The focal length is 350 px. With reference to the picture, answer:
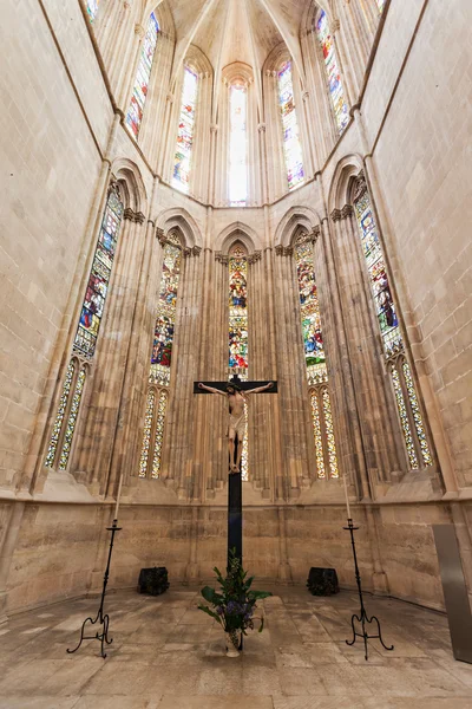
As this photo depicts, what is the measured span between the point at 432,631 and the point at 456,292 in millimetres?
5067

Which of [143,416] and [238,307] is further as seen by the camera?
[238,307]

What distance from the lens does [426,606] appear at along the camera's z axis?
20.6ft

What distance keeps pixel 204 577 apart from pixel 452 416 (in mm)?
6911

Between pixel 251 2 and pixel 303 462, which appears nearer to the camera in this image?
pixel 303 462

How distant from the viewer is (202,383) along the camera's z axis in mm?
6176

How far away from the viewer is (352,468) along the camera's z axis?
8641 mm

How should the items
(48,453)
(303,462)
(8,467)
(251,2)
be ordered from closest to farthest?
(8,467)
(48,453)
(303,462)
(251,2)

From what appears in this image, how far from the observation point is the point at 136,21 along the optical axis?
465 inches

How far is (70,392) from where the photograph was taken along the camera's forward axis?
27.2 ft

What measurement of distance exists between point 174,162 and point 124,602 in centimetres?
1419

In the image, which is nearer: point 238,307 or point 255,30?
point 238,307

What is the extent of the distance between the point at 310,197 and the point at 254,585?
1184cm

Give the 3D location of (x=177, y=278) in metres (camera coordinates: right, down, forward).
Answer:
(-2.06, -2.69, 12.40)

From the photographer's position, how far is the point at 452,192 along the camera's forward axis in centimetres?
587

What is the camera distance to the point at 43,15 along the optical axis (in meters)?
7.07

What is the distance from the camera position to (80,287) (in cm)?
798

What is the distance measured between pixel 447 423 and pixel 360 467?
2.95m

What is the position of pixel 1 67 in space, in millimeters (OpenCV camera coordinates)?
(-3974, -4855, 5957)

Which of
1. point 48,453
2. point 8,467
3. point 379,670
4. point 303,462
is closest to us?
point 379,670

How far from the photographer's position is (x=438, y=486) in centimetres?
622

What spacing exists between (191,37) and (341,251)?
1238 centimetres

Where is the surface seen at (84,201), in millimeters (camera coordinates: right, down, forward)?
(-3641, -3669, 8430)
